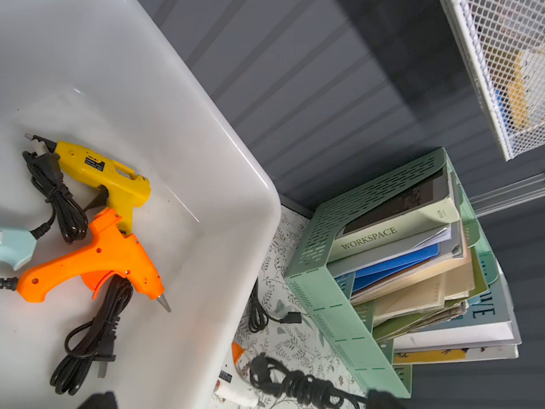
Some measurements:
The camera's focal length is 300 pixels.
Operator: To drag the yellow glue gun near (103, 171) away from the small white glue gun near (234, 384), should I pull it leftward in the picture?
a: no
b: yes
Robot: b
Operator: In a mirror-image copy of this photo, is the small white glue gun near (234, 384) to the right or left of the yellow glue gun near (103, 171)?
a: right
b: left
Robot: b
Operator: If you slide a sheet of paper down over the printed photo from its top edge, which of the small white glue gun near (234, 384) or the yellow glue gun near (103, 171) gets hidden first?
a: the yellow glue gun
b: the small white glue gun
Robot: a
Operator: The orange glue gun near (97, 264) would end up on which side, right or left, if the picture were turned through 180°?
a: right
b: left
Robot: a
